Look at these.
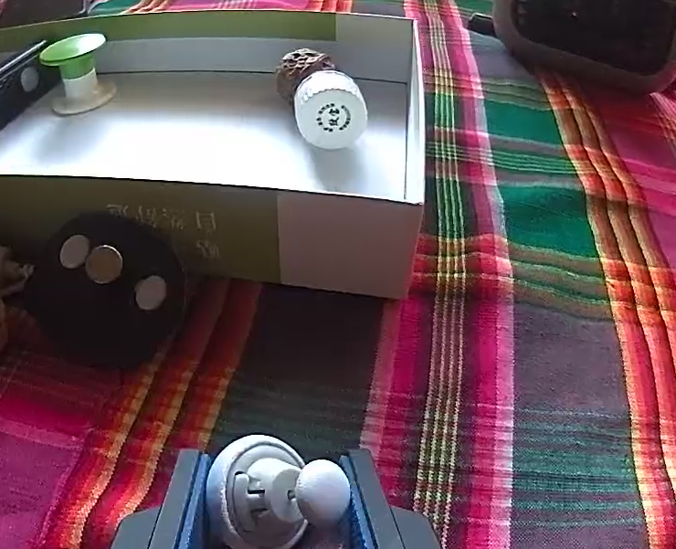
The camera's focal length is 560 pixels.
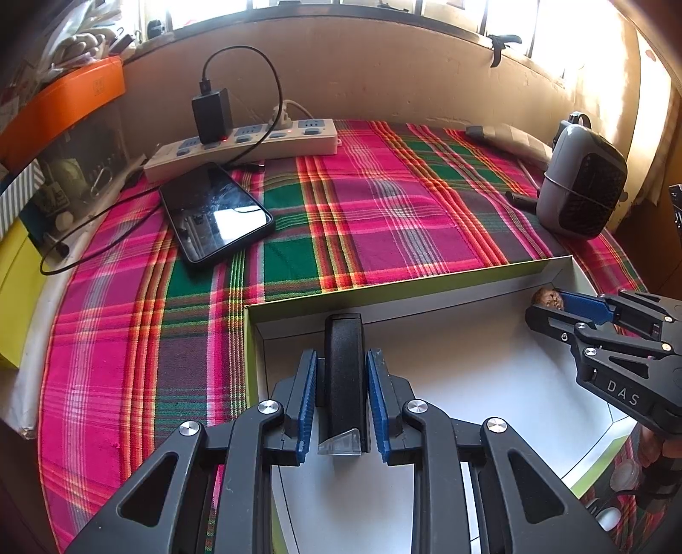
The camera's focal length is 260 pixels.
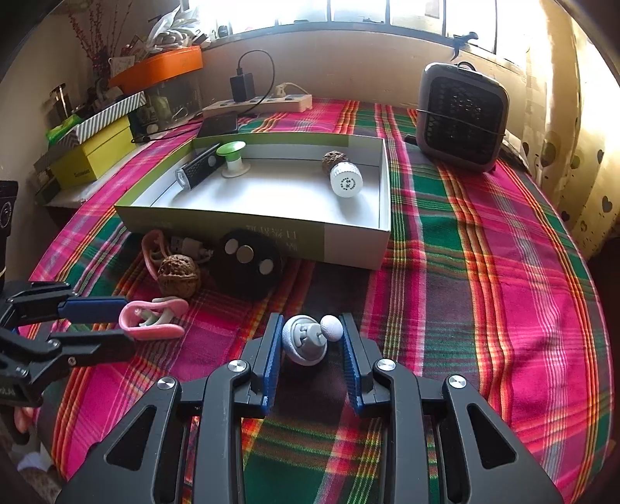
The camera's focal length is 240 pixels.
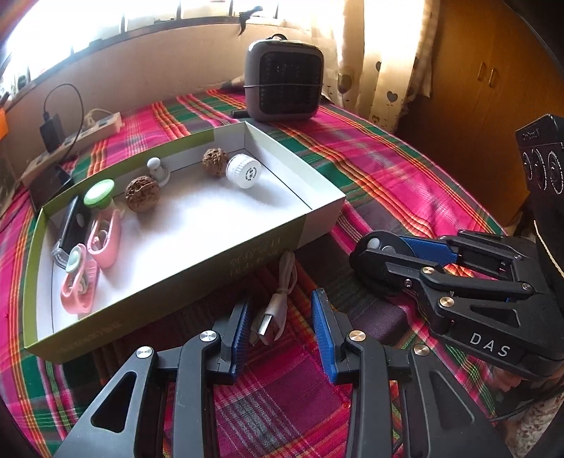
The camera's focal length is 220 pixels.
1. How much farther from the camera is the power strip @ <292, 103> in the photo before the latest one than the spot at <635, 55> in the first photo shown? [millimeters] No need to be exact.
129 millimeters
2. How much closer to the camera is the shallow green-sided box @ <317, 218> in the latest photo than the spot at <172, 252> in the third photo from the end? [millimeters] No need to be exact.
43 millimeters
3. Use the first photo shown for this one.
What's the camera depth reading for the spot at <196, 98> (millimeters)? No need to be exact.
250 millimeters
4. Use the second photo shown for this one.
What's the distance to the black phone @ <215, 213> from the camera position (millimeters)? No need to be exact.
198 millimeters
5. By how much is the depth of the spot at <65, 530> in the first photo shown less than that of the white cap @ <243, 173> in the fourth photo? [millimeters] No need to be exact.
62 millimeters
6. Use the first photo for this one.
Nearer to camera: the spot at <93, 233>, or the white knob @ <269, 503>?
the white knob @ <269, 503>
